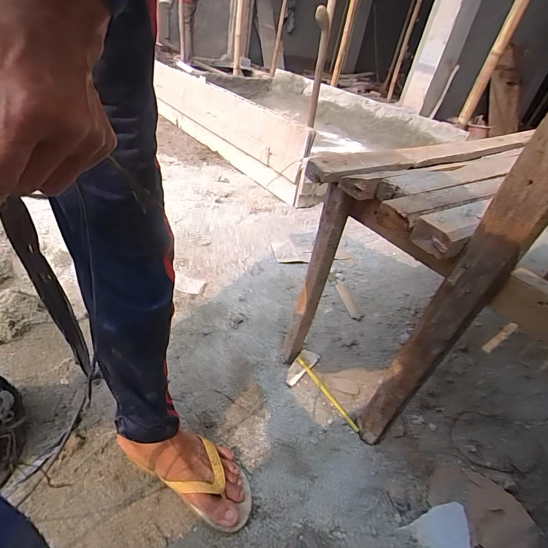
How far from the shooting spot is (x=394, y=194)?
54.5 centimetres

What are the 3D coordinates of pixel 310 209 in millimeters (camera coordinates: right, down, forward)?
(159, -280, 1504)

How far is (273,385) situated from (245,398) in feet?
0.216

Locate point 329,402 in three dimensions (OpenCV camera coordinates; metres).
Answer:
(0.115, 0.268, 0.722)

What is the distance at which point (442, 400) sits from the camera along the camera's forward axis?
31.13 inches

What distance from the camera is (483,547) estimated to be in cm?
55.5

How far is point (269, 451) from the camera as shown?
25.58 inches

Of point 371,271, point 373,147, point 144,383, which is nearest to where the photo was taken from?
point 144,383

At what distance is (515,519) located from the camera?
588mm

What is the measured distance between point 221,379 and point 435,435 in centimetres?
45.6

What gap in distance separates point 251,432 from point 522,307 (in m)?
0.509

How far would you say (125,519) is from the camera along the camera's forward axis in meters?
0.539

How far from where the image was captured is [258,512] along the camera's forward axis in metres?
0.572

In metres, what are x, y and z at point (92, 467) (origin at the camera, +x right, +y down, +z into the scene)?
(-0.307, 0.327, 0.586)

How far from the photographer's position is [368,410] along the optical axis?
0.661m

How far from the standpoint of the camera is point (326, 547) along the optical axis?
1.785 ft

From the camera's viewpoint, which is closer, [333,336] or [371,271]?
[333,336]

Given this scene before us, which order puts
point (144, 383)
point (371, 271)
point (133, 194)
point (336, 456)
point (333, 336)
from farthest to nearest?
point (371, 271), point (333, 336), point (336, 456), point (144, 383), point (133, 194)

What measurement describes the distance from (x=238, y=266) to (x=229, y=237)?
0.157 meters

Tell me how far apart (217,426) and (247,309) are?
31.9cm

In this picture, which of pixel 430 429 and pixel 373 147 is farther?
pixel 373 147

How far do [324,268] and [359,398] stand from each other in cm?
29.7

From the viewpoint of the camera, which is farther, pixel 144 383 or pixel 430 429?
pixel 430 429
